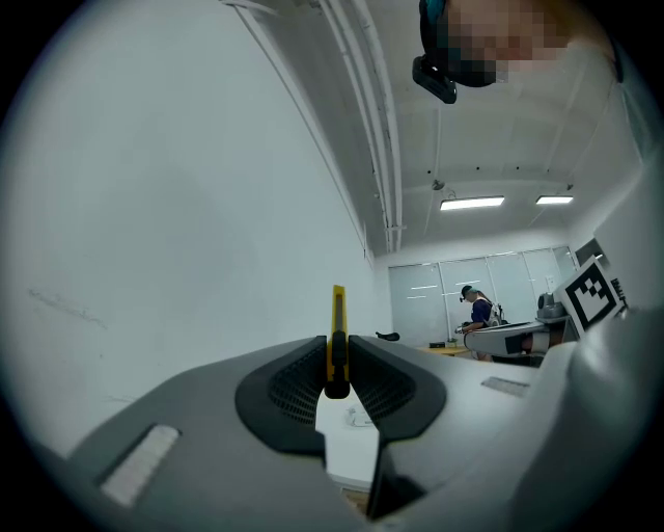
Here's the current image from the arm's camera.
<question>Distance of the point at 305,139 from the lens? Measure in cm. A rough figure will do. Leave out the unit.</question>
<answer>72</answer>
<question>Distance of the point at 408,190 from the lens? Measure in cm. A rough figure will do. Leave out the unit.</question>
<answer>268</answer>
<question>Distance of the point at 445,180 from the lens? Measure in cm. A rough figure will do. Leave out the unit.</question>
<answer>233</answer>
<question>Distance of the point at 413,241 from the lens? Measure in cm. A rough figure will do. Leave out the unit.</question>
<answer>317</answer>
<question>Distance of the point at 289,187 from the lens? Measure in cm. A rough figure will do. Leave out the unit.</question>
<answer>58</answer>
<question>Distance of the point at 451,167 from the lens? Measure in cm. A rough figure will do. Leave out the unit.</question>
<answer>209</answer>
